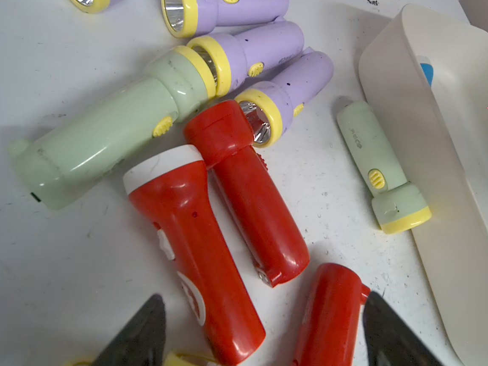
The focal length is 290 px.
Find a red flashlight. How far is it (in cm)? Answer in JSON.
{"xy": [167, 182], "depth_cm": 15.6}
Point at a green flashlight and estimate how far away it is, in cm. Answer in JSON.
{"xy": [401, 210], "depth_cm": 25.0}
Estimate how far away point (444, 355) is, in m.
0.26
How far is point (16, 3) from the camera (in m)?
0.20
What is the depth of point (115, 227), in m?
0.18
